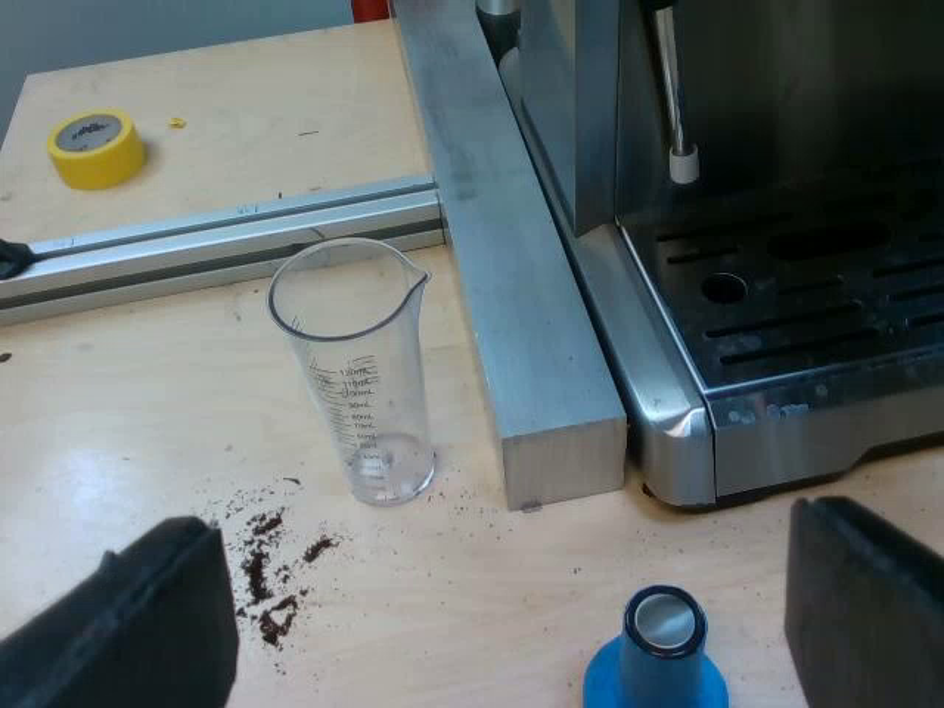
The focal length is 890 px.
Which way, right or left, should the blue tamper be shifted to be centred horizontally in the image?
left
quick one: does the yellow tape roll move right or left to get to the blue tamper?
right
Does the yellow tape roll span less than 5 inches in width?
yes
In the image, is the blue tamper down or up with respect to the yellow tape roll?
down
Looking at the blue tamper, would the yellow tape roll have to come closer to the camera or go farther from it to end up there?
closer
